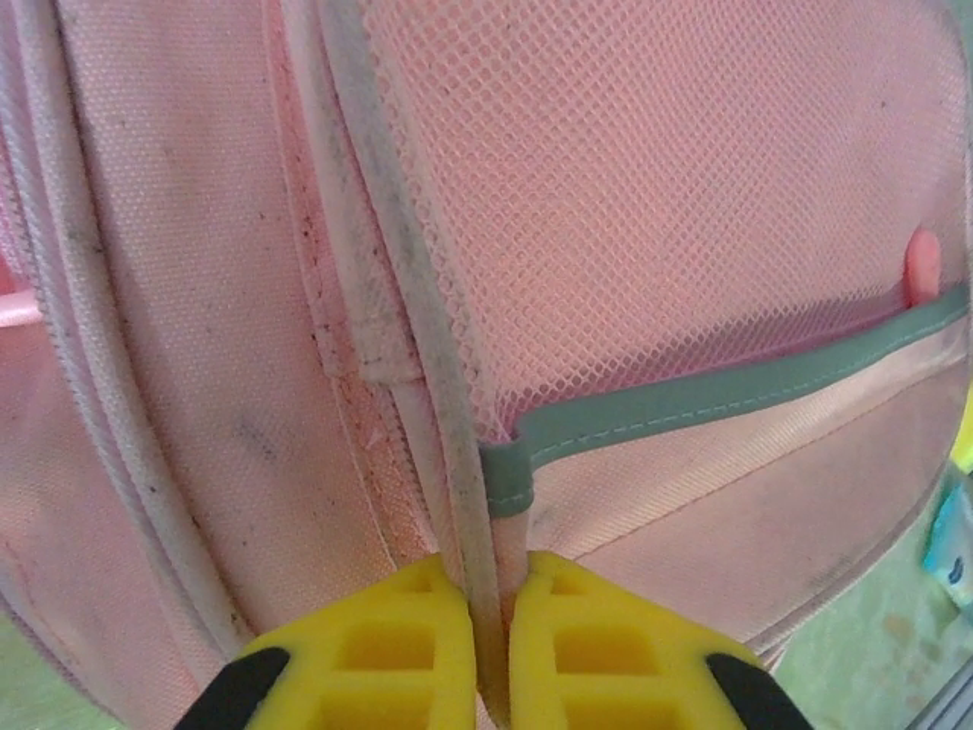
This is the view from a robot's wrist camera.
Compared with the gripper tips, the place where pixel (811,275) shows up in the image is higher.
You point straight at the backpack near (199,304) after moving 41 mm to the left and 40 mm up.
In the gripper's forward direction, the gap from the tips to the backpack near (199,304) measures 6 mm.
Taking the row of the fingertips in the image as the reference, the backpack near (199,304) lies above it.
